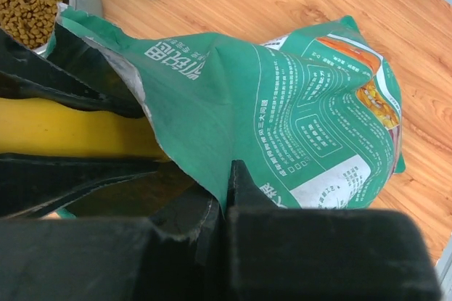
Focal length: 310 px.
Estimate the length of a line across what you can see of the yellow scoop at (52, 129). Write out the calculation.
Real size ≈ 2.0 cm
Edge pixels: (52, 155), (54, 101)
Size in the image = √((54 − 52)² + (155 − 101)²) = 54 px
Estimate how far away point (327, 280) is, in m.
0.029
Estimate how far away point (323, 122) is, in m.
0.206
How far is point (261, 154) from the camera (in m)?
0.170
